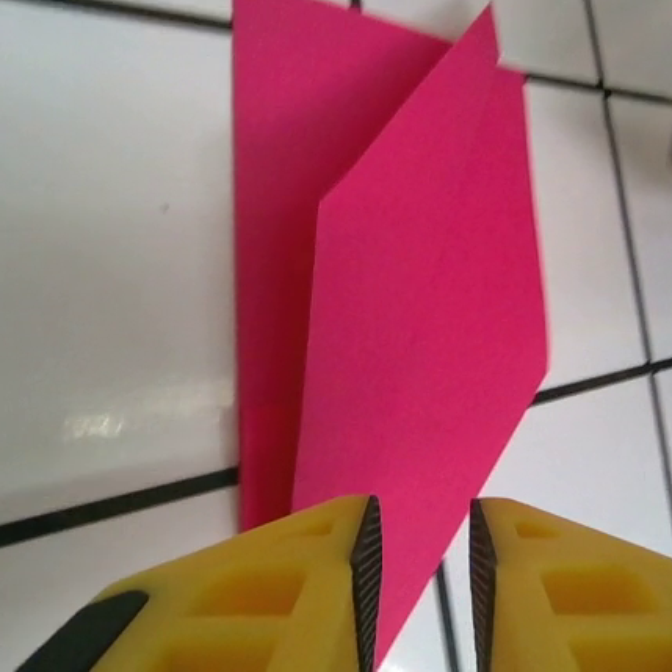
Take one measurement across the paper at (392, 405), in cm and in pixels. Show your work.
Physical size ≈ 15.4 cm
Edges: (385, 24), (397, 632)
Size in pixels = sqrt((397 - 385)^2 + (632 - 24)^2) = 608 px
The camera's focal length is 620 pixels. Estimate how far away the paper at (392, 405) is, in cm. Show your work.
Depth = focal length * physical size / size in pixels = 620 * 15.4 / 608 = 15.7 cm
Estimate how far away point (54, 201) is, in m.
0.117
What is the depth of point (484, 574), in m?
0.079
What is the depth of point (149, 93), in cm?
12.9
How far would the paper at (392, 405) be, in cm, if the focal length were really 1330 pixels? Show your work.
Depth = focal length * physical size / size in pixels = 1330 * 15.4 / 608 = 33.7 cm
